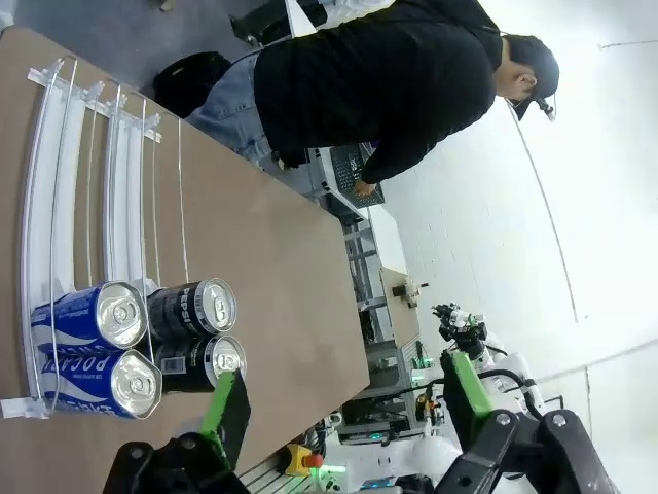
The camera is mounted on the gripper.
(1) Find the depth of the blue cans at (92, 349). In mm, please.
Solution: 239 mm
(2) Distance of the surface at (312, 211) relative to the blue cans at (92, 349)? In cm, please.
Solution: 89 cm
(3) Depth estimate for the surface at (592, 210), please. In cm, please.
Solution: 375 cm
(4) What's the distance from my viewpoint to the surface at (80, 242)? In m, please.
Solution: 0.35 m
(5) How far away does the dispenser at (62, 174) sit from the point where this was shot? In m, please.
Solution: 0.33 m
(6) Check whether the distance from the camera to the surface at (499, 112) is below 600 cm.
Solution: yes
